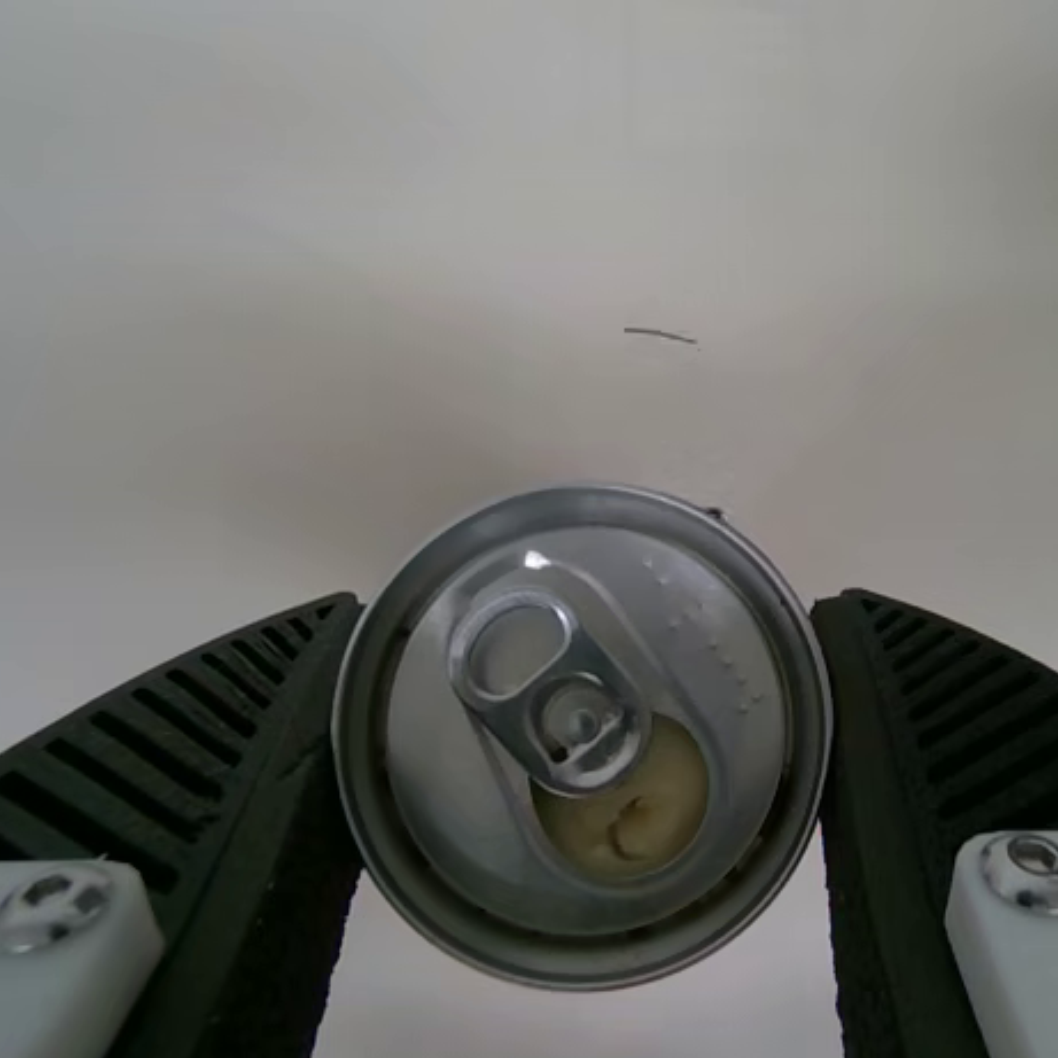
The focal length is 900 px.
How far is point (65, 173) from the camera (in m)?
0.271
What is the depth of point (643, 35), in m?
0.301
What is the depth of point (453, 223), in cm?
28.3
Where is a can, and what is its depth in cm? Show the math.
Location: (581, 698)
Edges: (582, 485), (582, 988)
Span in the image = 988 − 485 = 503 px
Real span ≈ 5.8 cm
Depth = focal length × real span / span in the image = 900 × 5.8 / 503 = 10.4 cm
